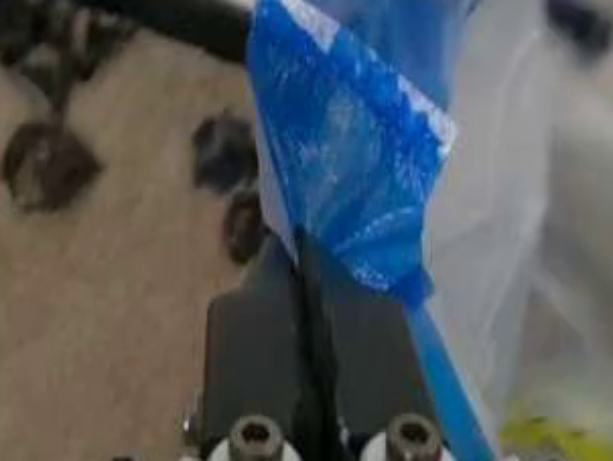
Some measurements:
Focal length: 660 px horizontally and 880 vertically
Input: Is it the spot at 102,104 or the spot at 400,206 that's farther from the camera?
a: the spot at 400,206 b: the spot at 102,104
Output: b: the spot at 102,104
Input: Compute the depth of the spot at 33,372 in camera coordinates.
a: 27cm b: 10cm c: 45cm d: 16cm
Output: c: 45cm
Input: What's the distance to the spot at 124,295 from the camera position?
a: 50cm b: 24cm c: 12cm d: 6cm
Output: a: 50cm
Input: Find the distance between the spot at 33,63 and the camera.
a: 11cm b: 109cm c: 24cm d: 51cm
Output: d: 51cm
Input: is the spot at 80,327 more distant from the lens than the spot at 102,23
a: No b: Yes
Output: a: No
